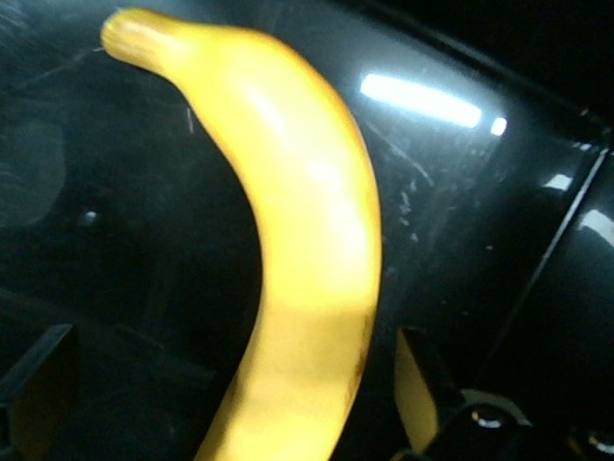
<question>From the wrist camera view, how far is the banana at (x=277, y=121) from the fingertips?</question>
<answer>3.0 inches.</answer>
